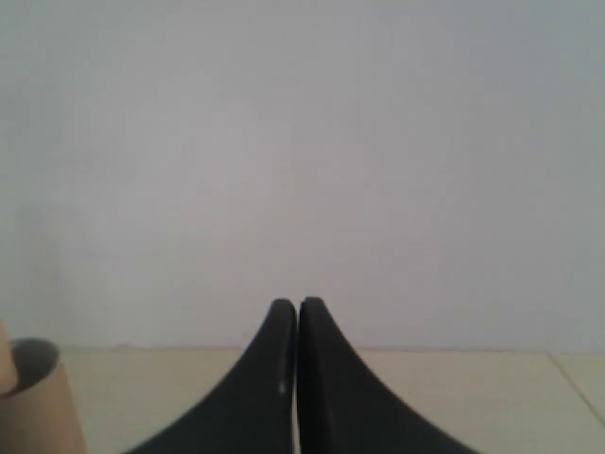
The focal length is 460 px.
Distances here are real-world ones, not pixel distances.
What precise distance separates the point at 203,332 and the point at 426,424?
60.9 cm

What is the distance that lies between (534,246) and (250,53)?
41.5 cm

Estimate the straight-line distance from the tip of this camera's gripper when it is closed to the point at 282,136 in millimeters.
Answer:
433

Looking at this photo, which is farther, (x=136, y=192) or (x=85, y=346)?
(x=85, y=346)

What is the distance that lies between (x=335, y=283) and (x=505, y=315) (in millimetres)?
232

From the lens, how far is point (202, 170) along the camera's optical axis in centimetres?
55.3

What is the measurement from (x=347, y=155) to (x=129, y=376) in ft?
1.312

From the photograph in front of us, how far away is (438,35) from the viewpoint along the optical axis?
499mm

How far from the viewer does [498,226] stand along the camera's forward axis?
1.890ft

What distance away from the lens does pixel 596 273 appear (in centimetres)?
59.8

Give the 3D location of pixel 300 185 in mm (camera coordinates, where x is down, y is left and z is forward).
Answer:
(-26, 1, 559)

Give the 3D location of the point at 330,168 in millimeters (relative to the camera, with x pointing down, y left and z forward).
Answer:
(-46, -35, 551)

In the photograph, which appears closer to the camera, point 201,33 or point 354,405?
point 354,405

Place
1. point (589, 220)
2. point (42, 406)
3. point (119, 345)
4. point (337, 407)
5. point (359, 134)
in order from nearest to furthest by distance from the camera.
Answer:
1. point (337, 407)
2. point (42, 406)
3. point (359, 134)
4. point (589, 220)
5. point (119, 345)

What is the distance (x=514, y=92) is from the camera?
20.44 inches

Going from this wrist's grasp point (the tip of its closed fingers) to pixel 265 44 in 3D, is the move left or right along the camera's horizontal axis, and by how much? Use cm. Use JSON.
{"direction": "left", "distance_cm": 3.8}

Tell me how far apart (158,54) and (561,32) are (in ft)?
1.408

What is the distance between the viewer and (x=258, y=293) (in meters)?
0.616

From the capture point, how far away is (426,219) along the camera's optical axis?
574mm

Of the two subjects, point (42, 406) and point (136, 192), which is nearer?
point (42, 406)

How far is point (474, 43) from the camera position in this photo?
19.75 inches

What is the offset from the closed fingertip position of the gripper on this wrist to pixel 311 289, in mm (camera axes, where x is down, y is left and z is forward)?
(77, -15, 493)

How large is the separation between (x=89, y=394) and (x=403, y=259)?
0.423 m

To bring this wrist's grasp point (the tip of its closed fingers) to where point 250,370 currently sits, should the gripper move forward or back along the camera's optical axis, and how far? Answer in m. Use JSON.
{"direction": "back", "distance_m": 0.038}

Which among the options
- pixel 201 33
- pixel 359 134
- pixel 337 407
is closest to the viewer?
pixel 337 407

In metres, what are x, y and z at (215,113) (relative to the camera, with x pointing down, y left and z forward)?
(-0.106, 0.097, 0.529)

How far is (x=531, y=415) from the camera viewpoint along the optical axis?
1.823ft
